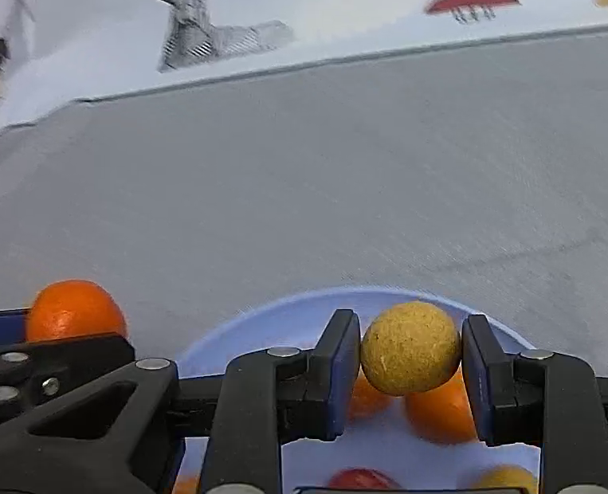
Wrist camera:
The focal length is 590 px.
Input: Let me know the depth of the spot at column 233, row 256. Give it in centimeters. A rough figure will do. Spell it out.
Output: Thirty-four centimetres.
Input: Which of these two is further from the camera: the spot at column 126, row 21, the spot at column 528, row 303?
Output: The spot at column 126, row 21.
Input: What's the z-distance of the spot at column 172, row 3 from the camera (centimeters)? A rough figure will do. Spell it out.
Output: Fifty-two centimetres.
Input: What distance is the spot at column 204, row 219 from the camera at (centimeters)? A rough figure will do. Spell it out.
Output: Thirty-six centimetres.
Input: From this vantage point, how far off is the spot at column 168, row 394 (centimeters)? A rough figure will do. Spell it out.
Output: Nine centimetres.
